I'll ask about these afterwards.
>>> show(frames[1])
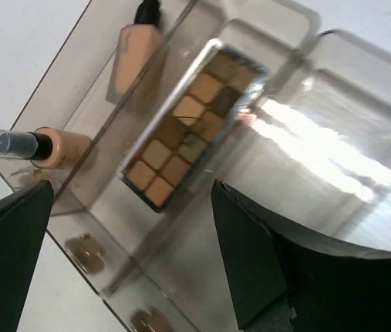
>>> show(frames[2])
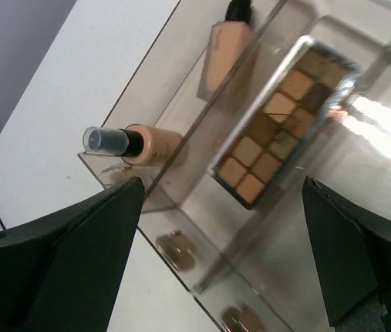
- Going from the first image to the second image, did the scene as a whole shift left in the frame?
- no
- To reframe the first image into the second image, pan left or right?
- left
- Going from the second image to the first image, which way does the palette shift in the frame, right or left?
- left
